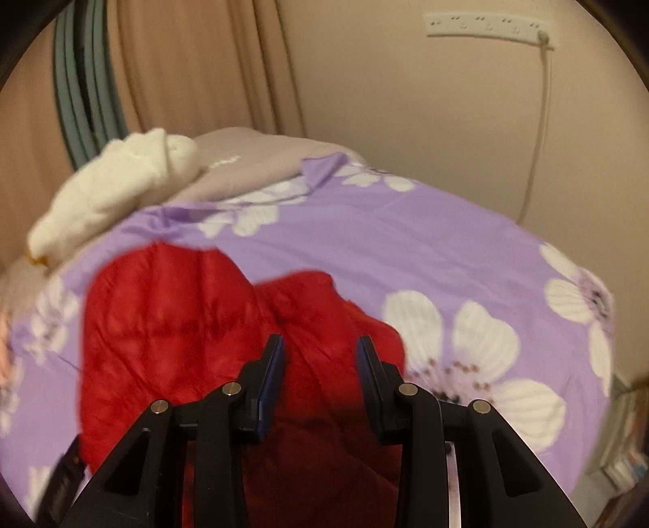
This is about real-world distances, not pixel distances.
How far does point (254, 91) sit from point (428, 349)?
143.3cm

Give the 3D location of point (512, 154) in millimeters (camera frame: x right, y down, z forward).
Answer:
(556, -368, 521)

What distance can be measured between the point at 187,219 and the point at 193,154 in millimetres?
180

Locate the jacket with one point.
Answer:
(162, 325)

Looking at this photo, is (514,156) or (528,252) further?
(514,156)

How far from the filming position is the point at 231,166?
18.37 inches

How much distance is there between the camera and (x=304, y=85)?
114.2 centimetres

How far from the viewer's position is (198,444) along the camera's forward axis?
0.163 ft

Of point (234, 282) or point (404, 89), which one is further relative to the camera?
point (404, 89)

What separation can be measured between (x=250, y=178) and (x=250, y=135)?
1.107ft

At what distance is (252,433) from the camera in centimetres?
6.2

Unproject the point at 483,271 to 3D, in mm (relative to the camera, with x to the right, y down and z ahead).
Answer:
(160, -7, 219)

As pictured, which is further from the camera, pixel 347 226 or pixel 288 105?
pixel 288 105

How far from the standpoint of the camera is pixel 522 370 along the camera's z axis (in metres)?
0.136

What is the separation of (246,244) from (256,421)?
0.894 ft

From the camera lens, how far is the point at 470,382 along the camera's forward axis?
0.144 m

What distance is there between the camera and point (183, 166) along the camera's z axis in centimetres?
43.7

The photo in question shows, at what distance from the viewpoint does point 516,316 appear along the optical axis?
17.2 centimetres
